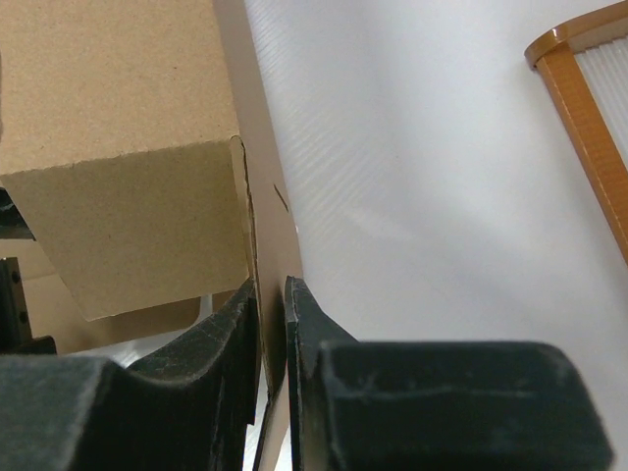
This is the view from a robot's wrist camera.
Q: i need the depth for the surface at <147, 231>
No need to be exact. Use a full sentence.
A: The distance from the camera to the surface at <147, 231> is 14 centimeters.
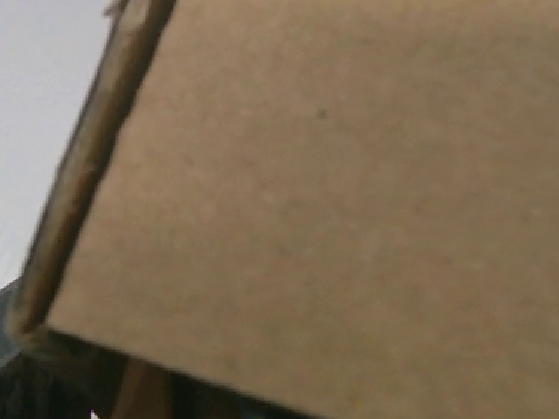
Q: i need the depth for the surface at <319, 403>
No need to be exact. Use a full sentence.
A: The distance from the camera to the surface at <319, 403> is 3 centimeters.
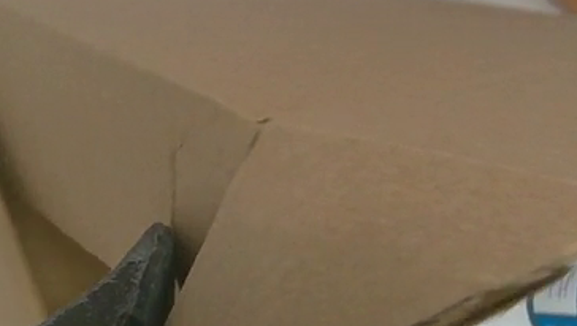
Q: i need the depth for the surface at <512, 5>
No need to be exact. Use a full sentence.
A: The distance from the camera to the surface at <512, 5> is 60 centimeters.
